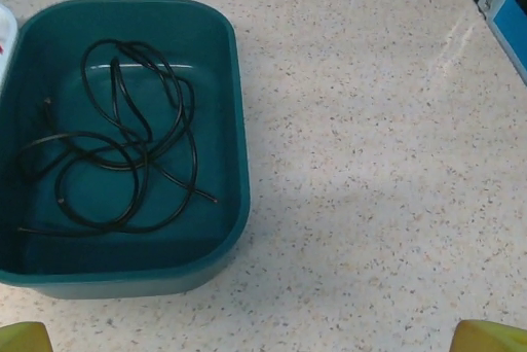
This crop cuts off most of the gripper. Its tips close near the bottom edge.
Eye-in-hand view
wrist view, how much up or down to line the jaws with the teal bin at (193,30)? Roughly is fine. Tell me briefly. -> Go 45 mm up.
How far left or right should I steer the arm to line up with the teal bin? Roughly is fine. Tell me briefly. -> Around 46 mm to the left.
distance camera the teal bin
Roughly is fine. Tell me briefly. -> Estimated at 343 mm.
